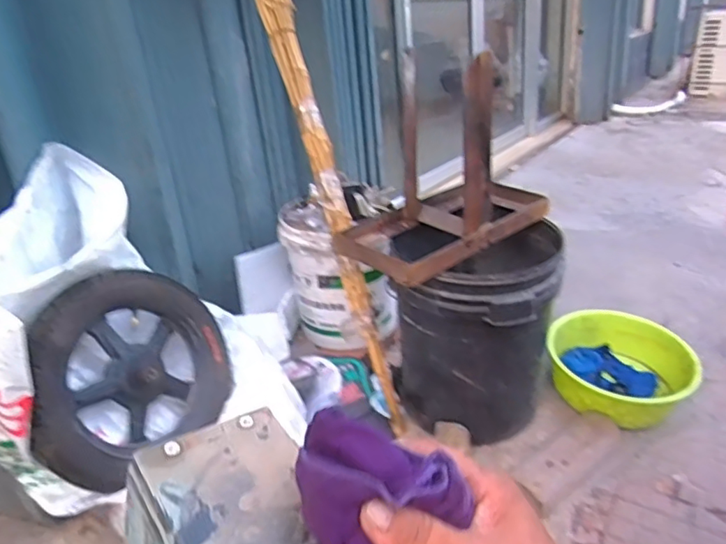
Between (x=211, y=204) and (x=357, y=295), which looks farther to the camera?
(x=211, y=204)

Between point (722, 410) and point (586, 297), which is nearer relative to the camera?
point (722, 410)

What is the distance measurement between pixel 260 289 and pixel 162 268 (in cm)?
30.5

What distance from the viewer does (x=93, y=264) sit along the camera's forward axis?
3.101 ft

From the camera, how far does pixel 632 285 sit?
178.5 cm

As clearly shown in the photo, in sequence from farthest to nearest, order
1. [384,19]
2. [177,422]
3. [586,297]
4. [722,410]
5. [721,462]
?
[384,19] > [586,297] > [722,410] > [721,462] > [177,422]

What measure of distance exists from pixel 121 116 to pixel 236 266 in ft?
1.420

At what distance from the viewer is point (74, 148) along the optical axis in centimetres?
104.7

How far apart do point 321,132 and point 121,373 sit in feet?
1.892

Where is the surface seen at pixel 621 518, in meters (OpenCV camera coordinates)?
(0.499, 0.477, 1.041)

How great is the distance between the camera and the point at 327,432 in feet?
1.087

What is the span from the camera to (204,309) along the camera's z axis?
1076 mm

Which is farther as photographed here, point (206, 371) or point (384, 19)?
point (384, 19)

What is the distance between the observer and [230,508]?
1.097 ft

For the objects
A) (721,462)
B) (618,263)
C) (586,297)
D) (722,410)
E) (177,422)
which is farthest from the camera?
(618,263)

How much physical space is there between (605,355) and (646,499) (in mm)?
418

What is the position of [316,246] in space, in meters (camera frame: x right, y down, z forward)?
(-0.104, -0.058, 1.264)

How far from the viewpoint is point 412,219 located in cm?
115.9

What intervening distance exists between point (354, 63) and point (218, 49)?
1.288 ft

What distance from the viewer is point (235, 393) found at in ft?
3.462

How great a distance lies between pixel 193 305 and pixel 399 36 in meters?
1.647

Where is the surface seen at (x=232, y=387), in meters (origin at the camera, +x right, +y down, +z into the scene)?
(-0.246, 0.219, 1.067)

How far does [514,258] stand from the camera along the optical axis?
4.061 feet
